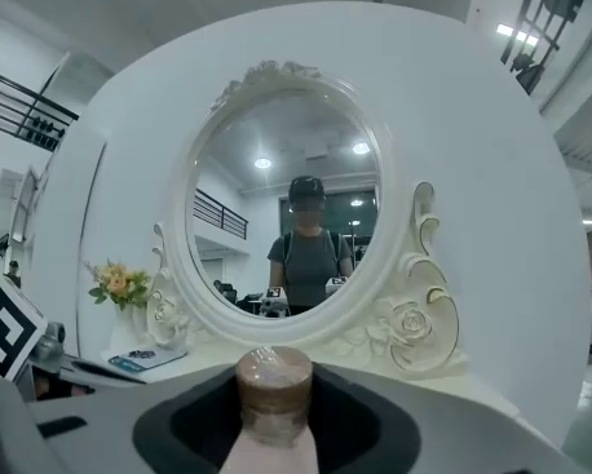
Q: At what distance from the camera does the small container located at (274, 394) appear, in mm? Reply in plain English.
A: Estimated at 71 mm.
Q: Would the spot at pixel (454, 279) be more than 500 mm from the camera in this shot? Yes or no?
A: no
Q: Please identify which of the spot at pixel (132, 327) and the spot at pixel (403, 191) is nearest the camera. Reply in plain English.
A: The spot at pixel (403, 191), it seems.
Q: Can you tell me which is farther away, the spot at pixel (365, 118) or the spot at pixel (353, 287)? Reply in plain English.
A: The spot at pixel (365, 118) lies farther out.
Q: Is the gap between the camera and the spot at pixel (428, 168) smaller than 800 mm? Yes or no?
A: yes
